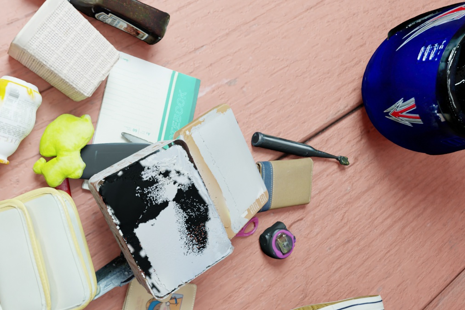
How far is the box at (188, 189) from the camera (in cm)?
59.7
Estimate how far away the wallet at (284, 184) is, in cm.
73.8
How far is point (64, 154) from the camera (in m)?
0.558
